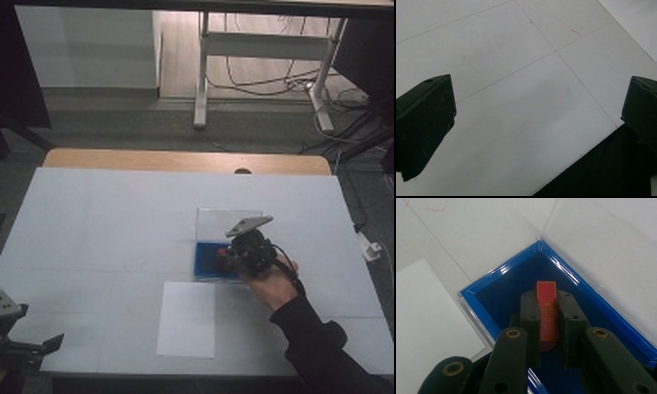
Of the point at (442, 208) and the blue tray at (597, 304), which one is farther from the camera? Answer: the point at (442, 208)
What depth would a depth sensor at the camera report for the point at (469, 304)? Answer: 13.3 centimetres
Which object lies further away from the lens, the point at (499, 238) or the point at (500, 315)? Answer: the point at (499, 238)
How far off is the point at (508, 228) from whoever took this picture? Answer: 18.3 centimetres
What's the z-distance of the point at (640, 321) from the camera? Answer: 14.6 centimetres
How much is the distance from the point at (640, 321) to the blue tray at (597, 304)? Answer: 4.7 centimetres
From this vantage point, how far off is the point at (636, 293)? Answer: 15.6 centimetres
